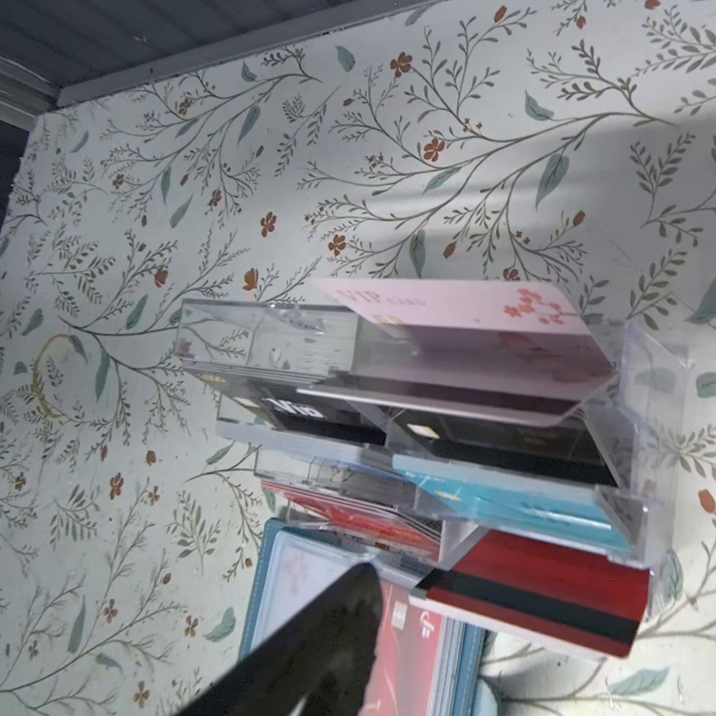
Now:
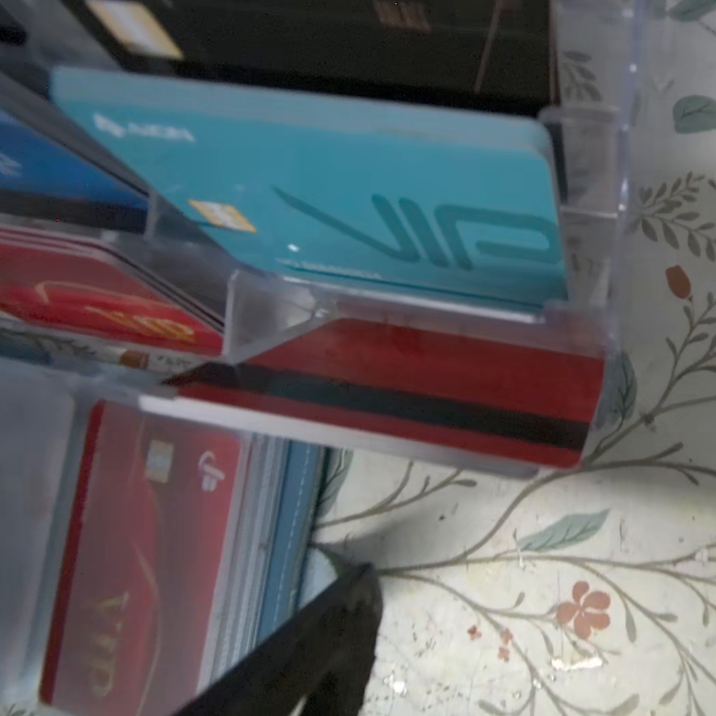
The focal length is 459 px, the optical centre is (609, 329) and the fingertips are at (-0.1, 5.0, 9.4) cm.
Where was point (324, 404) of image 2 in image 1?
[492, 603]
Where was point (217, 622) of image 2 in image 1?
out of view
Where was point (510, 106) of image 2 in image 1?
[583, 466]
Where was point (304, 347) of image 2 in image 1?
[482, 556]
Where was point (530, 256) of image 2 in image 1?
[598, 528]
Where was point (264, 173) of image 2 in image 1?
[472, 491]
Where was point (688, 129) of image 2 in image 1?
[706, 395]
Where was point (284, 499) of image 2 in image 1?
[465, 644]
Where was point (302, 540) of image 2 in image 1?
[474, 674]
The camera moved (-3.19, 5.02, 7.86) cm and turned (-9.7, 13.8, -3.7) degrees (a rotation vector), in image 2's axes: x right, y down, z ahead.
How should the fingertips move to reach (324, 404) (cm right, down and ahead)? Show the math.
Match in image 1: (492, 603)
Lens distortion: small, but non-square pixels can throw off triangulation
Estimated depth ≈ 9.6 cm
Right of the camera = (x - centre x) × depth / focal length = (324 - 609) × 9.6 / 459 = -6.0 cm
Down from the camera = (y - centre y) × depth / focal length = (404 - 329) × 9.6 / 459 = 1.6 cm
From the fingertips = (right, down, depth) - fingertips = (-6.0, 1.6, 9.6) - (-0.1, 5.0, 9.4) = (-5.9, -3.4, 0.2) cm
Would the fingertips close on that exact spot? no
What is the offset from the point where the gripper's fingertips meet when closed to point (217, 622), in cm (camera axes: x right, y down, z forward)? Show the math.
Match in image 1: out of view, so can't triangulate
Estimated depth ≈ 13.1 cm
Right of the camera ≈ -11.2 cm
Down from the camera ≈ 7.9 cm
From the fingertips = (right, down, depth) - fingertips = (-11.2, 7.9, 13.1) - (-0.1, 5.0, 9.4) = (-11.1, 2.9, 3.7) cm
Would the fingertips close on that exact spot? no
